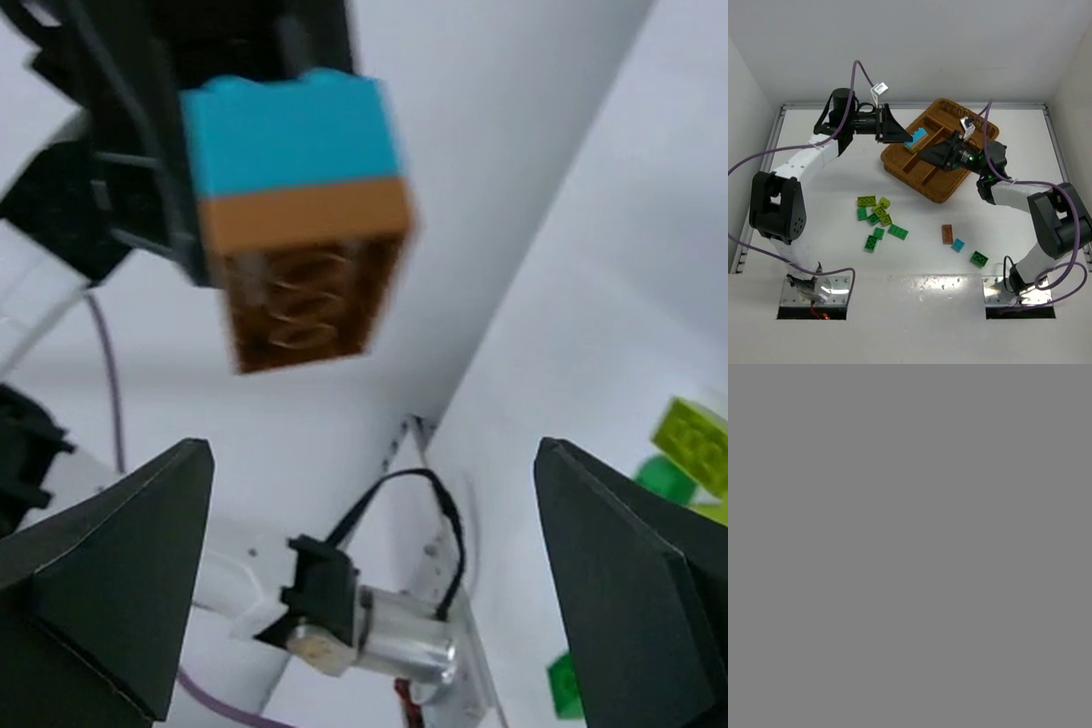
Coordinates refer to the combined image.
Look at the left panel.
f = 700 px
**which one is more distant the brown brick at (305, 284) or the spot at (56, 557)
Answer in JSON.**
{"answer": "brown brick at (305, 284)"}

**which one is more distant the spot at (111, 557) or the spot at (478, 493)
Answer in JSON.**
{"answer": "spot at (478, 493)"}

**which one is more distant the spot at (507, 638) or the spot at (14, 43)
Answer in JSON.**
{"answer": "spot at (14, 43)"}

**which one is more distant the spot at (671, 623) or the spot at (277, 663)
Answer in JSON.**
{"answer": "spot at (277, 663)"}

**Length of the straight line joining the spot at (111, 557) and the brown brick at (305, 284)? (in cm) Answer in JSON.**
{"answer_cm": 5.3}

